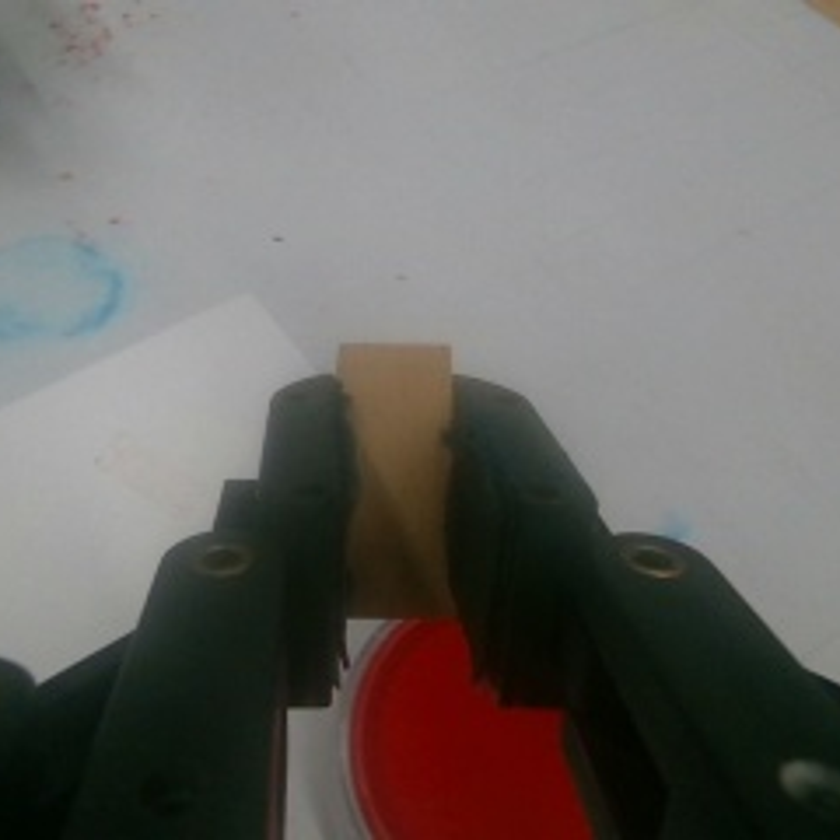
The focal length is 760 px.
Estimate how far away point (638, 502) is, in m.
0.23
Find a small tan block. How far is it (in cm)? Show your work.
Position in the image: (393, 460)
Opposite edges: (395, 344), (399, 617)
Apparent size = sqrt((399 - 395)^2 + (617 - 344)^2) = 273 px
Physical size: about 3.5 cm
Depth = focal length * physical size / apparent size = 760 * 3.5 / 273 = 9.7 cm
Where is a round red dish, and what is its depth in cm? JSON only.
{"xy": [456, 736], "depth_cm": 17.5}
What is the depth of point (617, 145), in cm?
30.9
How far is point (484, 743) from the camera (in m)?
0.17
